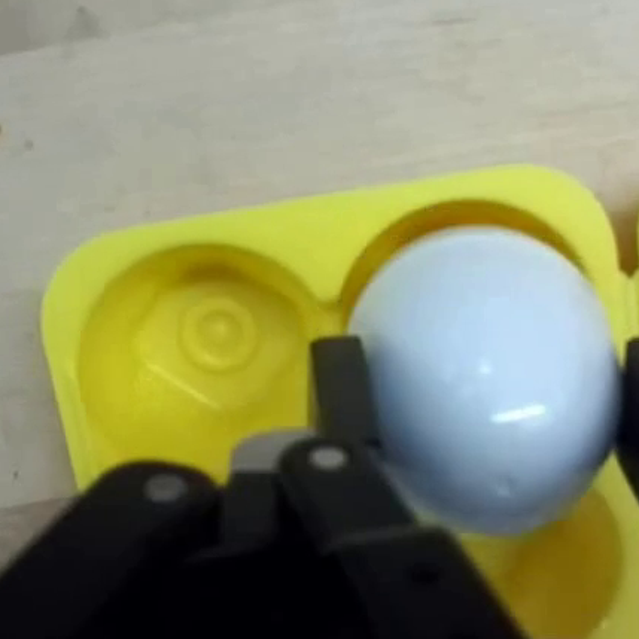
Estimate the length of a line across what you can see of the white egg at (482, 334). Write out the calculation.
Actual span ≈ 4.9 cm
Edge pixels: (453, 229), (536, 526)
Apparent span = √((536 - 453)² + (526 - 229)²) = 308 px
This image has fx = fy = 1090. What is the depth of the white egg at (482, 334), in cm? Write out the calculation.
Distance from the camera = focal length · actual span / apparent span = 1090 · 4.9 / 308 = 17.3 cm
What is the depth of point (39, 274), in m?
0.22
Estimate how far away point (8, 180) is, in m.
0.22
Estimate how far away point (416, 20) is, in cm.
20.9
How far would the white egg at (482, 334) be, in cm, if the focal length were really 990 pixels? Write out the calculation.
Distance from the camera = focal length · actual span / apparent span = 990 · 4.9 / 308 = 15.8 cm
